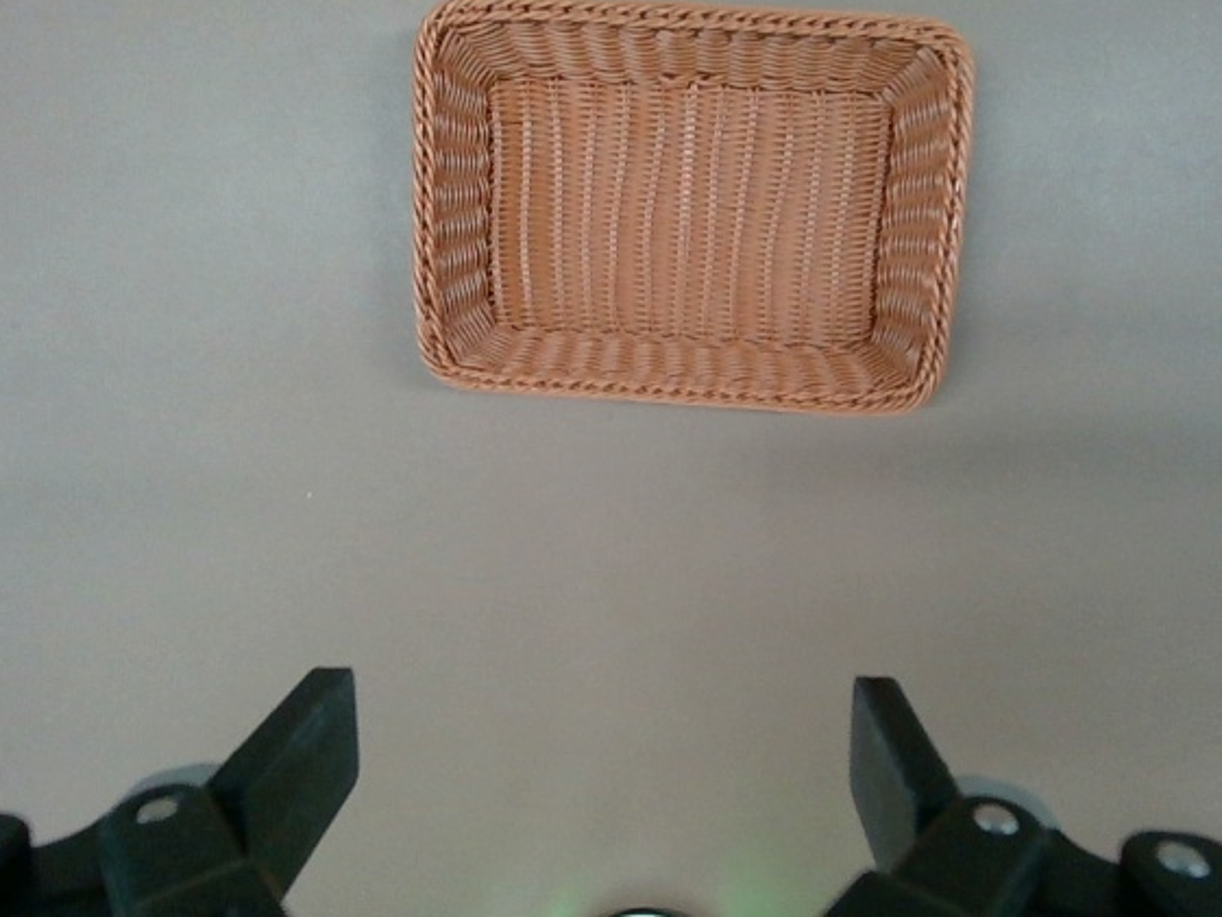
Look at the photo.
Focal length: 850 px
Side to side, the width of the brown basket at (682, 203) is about 342 mm.
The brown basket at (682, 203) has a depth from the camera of 587 mm.
